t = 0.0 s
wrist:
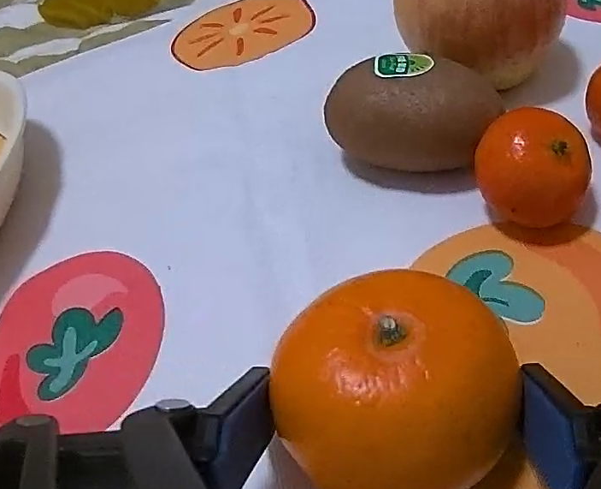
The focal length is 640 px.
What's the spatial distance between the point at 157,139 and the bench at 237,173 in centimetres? That's roughly 5.3 centimetres.
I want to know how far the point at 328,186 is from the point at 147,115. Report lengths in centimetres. 11.2 centimetres
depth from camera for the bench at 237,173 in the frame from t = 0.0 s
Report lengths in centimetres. Maybe 25.1 centimetres.
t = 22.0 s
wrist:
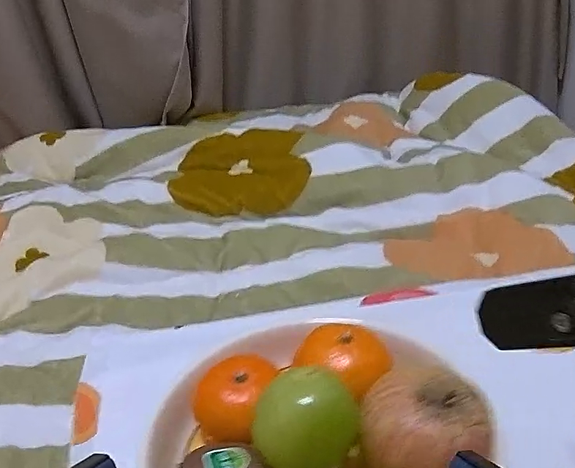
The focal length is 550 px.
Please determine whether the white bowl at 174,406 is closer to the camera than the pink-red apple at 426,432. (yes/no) No
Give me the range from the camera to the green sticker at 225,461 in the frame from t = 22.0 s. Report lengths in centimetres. Roughly 24.8 centimetres from the viewpoint.
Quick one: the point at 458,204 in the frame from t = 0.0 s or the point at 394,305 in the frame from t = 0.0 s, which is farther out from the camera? The point at 458,204 in the frame from t = 0.0 s lies farther out.
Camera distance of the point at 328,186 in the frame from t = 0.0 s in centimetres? About 23.5 centimetres.
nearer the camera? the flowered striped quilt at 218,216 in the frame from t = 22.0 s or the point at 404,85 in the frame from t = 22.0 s The flowered striped quilt at 218,216 in the frame from t = 22.0 s is nearer the lens.
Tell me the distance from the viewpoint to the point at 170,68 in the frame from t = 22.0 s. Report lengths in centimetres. About 115.4 centimetres from the camera.
